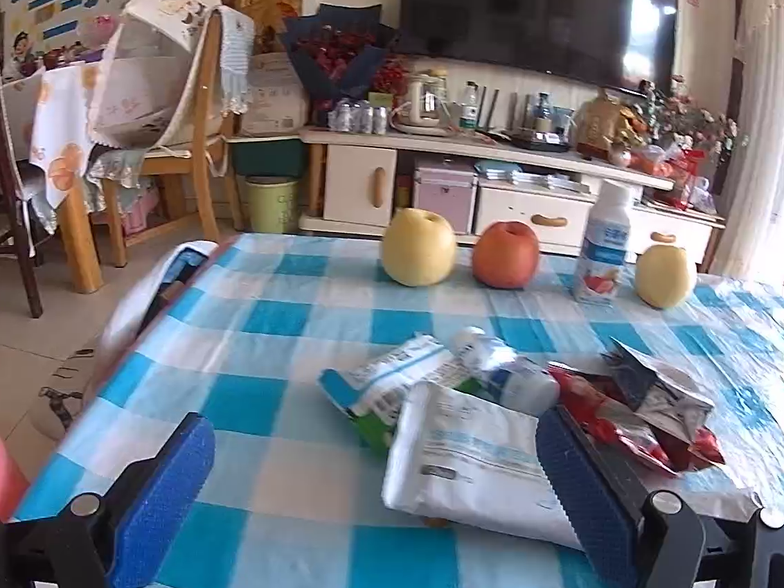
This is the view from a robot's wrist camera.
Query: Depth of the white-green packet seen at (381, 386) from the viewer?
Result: That's 264 mm.
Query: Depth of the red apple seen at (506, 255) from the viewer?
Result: That's 425 mm.
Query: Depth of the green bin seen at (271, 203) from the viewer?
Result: That's 1586 mm.
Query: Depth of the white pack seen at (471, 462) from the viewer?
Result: That's 207 mm.
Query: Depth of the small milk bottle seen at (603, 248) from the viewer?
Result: That's 401 mm.
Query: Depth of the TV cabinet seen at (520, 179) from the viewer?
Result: That's 1459 mm.
